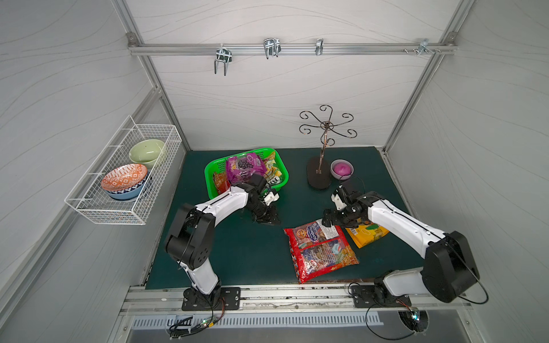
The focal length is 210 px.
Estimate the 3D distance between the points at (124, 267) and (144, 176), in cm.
40.0
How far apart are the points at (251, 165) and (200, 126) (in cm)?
37.9
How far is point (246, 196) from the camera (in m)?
0.652
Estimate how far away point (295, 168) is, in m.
1.034
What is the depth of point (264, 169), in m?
1.033
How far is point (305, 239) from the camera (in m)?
0.865
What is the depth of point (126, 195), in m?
0.580
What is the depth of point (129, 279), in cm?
77.8
